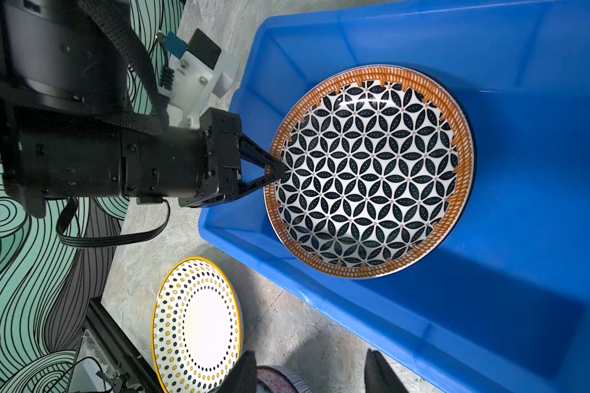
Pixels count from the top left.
Which way should the blue plastic bin at 526,329 be pushed to move it toward the nearest side edge of the photo, left or right?
(A) left (B) right

(B) right

Imagine arms parked at each side of the frame. Which arm, right or left, would need to stretch more to reach the blue plastic bin at 526,329?
(A) left (B) right

(A) left

Suppose a toy car drives from the dotted plate at 197,312 straight to the photo's left side. Does it have to cross the middle of the photo?
(A) no (B) yes

(A) no

Is the left half of the image free of the dotted plate at 197,312?
(A) yes (B) no

(B) no

